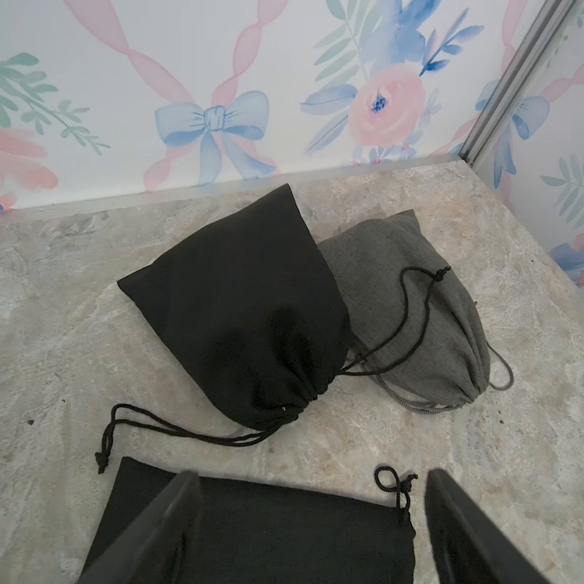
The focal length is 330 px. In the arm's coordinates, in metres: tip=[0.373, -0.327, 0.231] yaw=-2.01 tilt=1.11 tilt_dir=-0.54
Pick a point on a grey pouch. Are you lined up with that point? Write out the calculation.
Grey pouch: pixel (446, 372)
Where the gripper would land, going straight down: (262, 526)
Error right in the picture ~ 0.164 m
Error up in the picture ~ 0.118 m
Picture right, in the arm's axes = (cos(yaw), sin(yaw)) = (cos(-2.01), sin(-2.01)) = (-0.425, -0.905)
Picture up, in the arm's axes = (-sin(yaw), cos(yaw)) = (0.905, -0.425)
Move = error right * picture right + error up * picture up = 0.164 * (-0.425, -0.905) + 0.118 * (0.905, -0.425) = (0.037, -0.199) m
Target = tip + move = (0.373, -0.327) + (0.037, -0.199) = (0.410, -0.526) m
Distance to move = sqrt(0.037**2 + (-0.199)**2) = 0.202 m
Lined up (within 0.02 m)? 0.202 >= 0.02, so no
